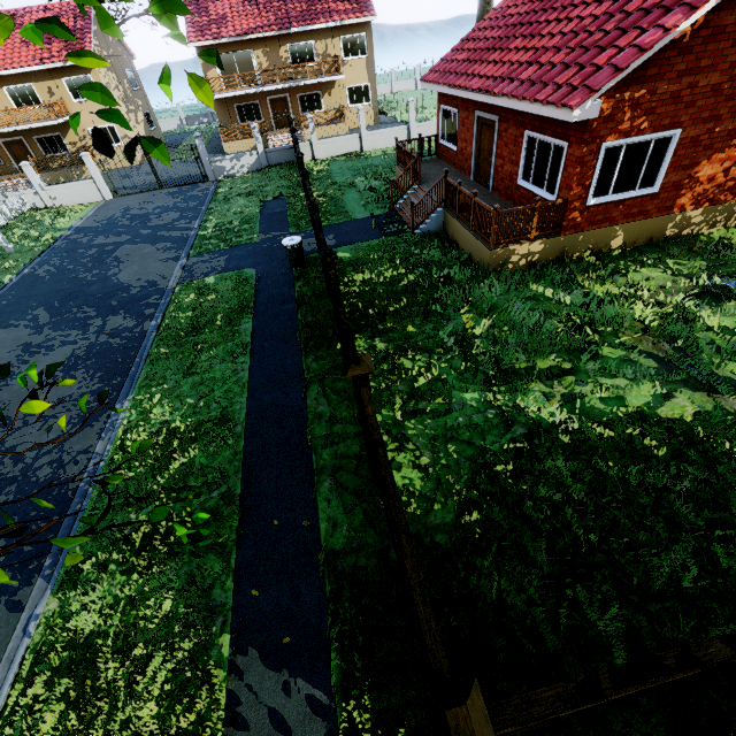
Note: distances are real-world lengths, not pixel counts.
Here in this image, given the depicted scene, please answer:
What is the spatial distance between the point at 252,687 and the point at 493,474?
409 cm

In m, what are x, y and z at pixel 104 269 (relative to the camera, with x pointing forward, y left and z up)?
(14.30, 10.25, 3.82)

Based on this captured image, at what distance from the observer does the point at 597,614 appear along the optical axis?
4.12m

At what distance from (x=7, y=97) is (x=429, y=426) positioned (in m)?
38.9

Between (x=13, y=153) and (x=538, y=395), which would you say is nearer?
(x=538, y=395)

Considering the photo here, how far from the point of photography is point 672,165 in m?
9.20

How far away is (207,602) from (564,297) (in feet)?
30.7

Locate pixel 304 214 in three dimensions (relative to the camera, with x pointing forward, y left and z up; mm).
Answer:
(15922, 2761, 6642)

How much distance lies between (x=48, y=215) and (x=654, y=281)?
28479mm

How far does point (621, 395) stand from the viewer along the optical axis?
261 inches

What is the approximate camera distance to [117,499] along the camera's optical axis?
6.45 metres

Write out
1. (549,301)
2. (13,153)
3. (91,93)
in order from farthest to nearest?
(13,153) → (549,301) → (91,93)

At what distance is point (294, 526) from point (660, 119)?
11625mm

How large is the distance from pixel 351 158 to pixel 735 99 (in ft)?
59.7

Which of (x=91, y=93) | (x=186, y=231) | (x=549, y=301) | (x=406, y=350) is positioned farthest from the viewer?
(x=186, y=231)

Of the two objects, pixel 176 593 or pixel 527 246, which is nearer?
pixel 176 593

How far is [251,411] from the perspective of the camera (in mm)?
7535

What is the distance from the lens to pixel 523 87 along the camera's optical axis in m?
9.31

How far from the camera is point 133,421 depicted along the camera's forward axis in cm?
788

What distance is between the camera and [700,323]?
7855 mm

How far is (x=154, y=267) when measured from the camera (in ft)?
45.7

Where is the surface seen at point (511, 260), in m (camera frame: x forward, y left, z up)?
(10.06, -3.91, 2.94)
